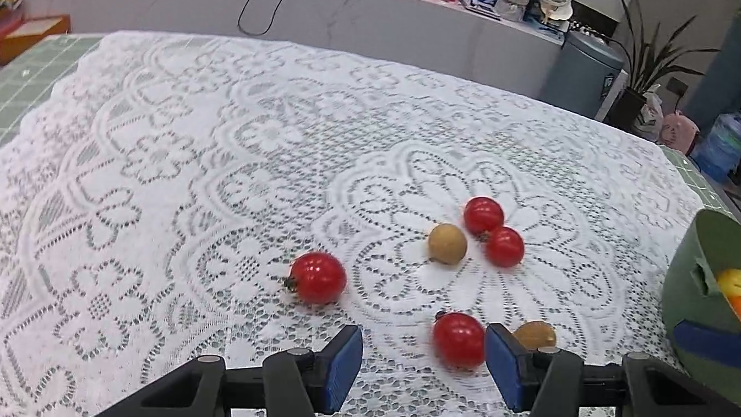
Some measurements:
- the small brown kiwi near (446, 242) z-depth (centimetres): 27.0
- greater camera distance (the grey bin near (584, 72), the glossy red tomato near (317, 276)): grey bin
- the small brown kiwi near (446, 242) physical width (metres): 0.026
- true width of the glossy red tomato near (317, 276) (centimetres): 3.0
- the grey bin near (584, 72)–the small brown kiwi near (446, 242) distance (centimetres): 140.5
